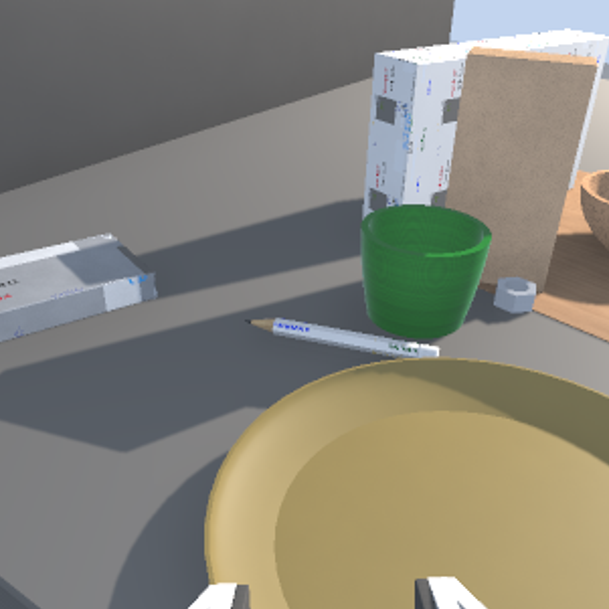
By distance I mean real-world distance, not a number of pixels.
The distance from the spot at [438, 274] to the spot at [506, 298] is 84 mm.
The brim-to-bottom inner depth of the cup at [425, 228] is 59 mm.
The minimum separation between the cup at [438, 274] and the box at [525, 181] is 19 mm.
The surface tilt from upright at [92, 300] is 1°.
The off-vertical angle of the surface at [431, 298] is 8°.
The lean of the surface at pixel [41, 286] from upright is 90°.
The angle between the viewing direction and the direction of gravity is 60°.
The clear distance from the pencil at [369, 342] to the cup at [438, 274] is 16 mm.
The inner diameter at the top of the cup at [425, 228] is 72 mm.
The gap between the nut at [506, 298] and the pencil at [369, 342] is 81 mm.
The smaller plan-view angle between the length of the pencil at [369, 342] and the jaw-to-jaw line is 17°.
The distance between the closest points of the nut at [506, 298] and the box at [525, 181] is 8 mm.
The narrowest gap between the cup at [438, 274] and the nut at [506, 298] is 22 mm.
